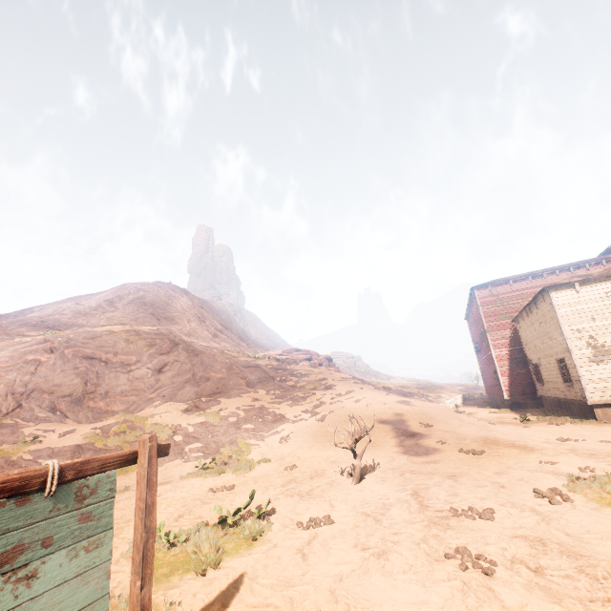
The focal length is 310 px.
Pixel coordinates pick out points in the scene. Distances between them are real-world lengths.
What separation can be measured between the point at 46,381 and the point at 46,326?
16409mm

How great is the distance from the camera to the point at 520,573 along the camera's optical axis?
4.07 metres

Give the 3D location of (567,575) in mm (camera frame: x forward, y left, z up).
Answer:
(3938, -3378, -3476)

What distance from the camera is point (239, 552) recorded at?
5.51 metres

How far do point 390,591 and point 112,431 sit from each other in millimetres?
16818

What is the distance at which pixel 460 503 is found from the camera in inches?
261

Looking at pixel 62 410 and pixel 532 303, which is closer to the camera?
pixel 62 410

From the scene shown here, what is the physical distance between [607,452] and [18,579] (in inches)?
532

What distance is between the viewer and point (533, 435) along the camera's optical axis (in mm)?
12586

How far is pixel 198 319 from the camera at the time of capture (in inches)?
1678

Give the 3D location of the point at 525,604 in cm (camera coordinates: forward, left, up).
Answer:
(348, -251, -341)

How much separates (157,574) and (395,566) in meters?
3.89

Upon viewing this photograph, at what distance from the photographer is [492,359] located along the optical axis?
2827cm

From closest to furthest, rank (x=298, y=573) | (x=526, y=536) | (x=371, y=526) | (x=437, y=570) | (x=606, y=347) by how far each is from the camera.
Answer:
(x=437, y=570) → (x=298, y=573) → (x=526, y=536) → (x=371, y=526) → (x=606, y=347)

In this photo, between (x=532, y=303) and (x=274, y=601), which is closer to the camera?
(x=274, y=601)

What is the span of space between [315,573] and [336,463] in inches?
293

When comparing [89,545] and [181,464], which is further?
[181,464]

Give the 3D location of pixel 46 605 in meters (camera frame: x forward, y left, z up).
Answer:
(2.20, 1.87, -2.16)

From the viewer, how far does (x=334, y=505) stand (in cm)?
742

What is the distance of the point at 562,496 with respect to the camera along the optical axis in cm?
630

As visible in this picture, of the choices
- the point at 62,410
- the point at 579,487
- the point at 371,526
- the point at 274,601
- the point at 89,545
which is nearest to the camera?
the point at 89,545

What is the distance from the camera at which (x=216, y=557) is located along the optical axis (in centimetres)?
530

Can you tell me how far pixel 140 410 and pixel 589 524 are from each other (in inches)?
881
